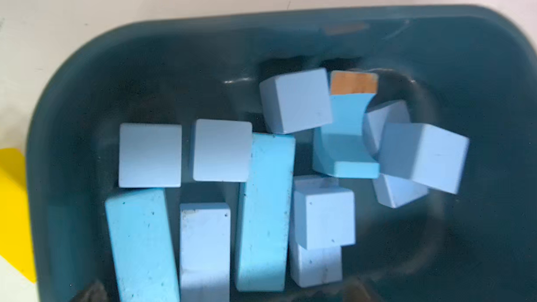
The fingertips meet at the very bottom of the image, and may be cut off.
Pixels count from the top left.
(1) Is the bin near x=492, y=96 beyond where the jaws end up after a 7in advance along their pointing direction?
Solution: no
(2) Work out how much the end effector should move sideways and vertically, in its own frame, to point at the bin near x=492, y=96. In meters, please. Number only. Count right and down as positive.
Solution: +0.157, -0.025
